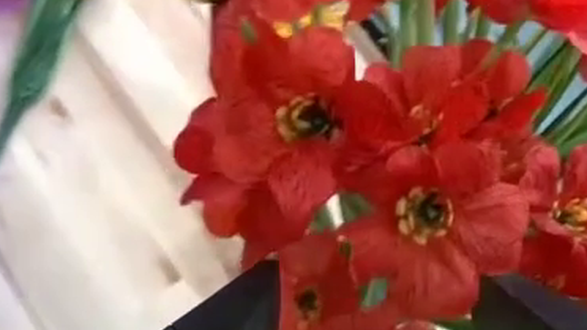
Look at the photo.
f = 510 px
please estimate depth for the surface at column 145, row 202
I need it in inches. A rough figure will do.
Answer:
15
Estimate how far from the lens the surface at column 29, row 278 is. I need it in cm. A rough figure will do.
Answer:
33
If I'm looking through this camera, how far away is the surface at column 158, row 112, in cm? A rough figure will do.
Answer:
41
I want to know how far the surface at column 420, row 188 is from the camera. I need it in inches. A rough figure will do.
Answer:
4
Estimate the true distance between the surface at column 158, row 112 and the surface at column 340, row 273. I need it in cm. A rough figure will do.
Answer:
33
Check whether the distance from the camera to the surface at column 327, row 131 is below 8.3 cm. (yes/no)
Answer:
No
